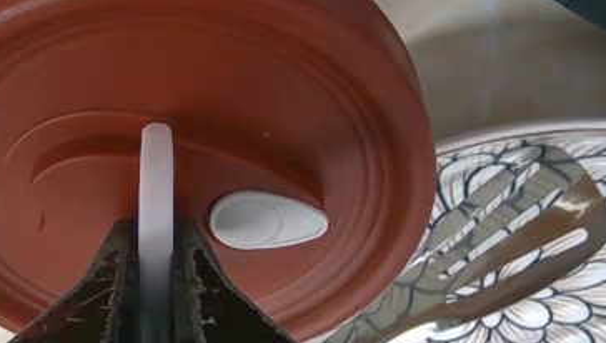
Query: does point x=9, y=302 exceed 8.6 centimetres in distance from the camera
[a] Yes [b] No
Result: [a] Yes
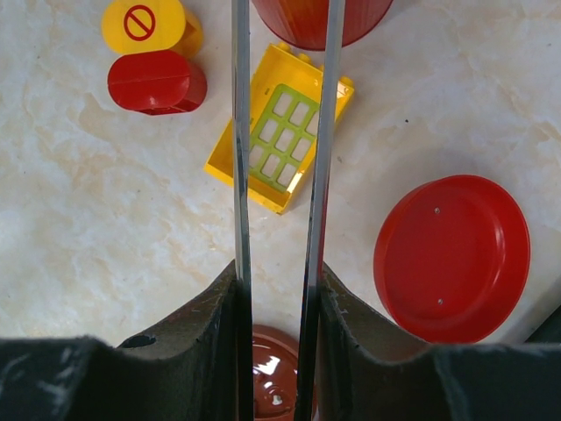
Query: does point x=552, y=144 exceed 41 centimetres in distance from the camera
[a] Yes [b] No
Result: [b] No
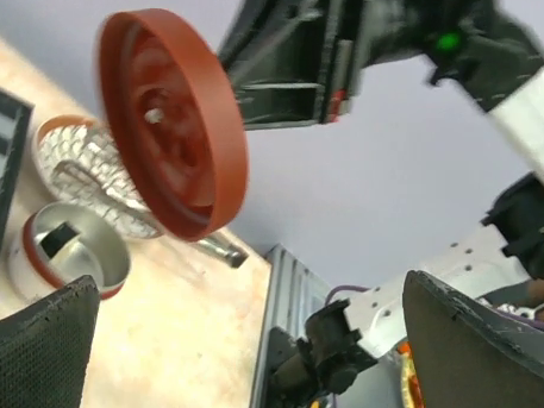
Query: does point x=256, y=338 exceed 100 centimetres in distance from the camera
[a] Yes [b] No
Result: [b] No
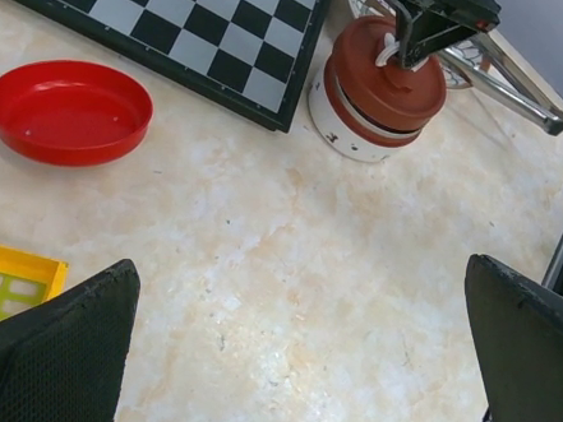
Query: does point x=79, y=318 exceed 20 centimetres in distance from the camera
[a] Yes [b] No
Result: [b] No
